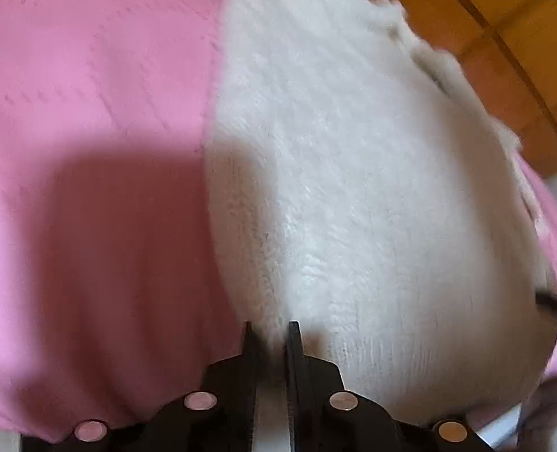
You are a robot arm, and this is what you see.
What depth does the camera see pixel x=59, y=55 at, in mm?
approx. 120 mm
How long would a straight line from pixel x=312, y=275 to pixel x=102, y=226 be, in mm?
approx. 77 mm
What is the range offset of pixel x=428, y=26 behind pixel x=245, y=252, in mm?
approx. 401 mm
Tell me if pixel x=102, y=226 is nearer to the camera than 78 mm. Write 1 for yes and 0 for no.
0
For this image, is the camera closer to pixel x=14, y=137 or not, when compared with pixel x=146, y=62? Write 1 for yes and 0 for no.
1
